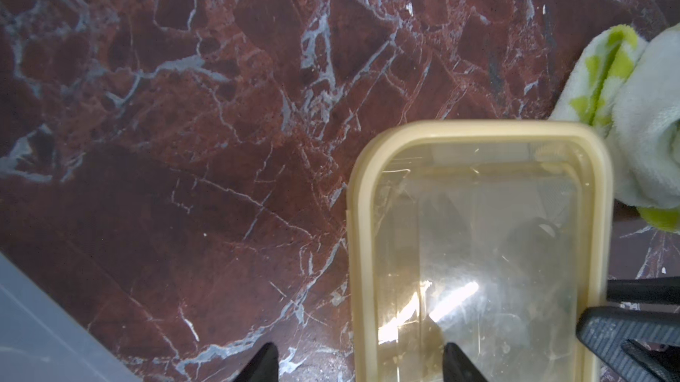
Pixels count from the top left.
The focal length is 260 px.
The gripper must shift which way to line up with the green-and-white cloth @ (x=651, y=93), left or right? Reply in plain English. For alignment with the green-and-white cloth, the direction of travel is right.
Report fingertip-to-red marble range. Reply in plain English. The straight-line distance between the gripper tips and the red marble is 134 millimetres.
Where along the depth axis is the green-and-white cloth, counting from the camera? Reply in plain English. The depth at the green-and-white cloth is 150 millimetres.
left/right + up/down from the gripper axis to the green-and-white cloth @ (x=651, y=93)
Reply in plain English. The in-plane displacement from the gripper axis to the green-and-white cloth @ (x=651, y=93) amounts to 169 millimetres to the right and 78 millimetres up.
